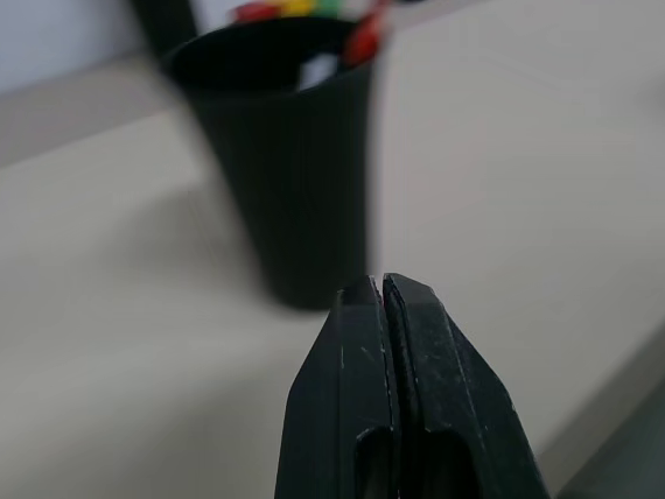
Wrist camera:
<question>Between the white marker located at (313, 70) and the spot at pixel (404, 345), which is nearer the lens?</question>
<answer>The spot at pixel (404, 345)</answer>
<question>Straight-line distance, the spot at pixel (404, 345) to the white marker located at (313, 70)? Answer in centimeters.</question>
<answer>15.9cm</answer>
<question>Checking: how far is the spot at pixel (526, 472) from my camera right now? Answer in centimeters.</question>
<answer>5.5cm</answer>
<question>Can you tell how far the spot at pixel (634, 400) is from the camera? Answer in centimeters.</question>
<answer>17.1cm</answer>
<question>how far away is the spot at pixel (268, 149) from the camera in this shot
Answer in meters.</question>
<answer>0.157m</answer>
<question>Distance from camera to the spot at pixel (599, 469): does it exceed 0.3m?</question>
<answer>No</answer>
